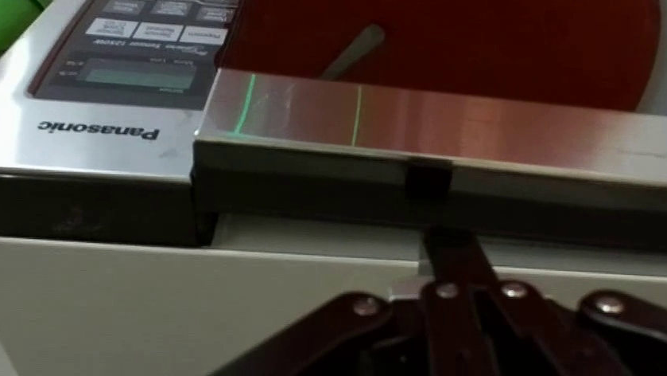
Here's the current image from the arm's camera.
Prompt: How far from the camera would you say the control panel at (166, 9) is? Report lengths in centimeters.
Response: Depth: 27.2 centimeters.

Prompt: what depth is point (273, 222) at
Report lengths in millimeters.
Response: It's roughly 209 millimeters from the lens.

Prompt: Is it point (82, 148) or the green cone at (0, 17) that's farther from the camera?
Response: The green cone at (0, 17).

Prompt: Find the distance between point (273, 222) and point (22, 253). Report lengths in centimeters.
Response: Somewhere around 8.6 centimeters.

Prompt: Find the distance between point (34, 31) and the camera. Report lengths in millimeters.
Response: Looks like 246 millimeters.

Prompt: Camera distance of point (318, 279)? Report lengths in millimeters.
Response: Roughly 206 millimeters from the viewpoint.

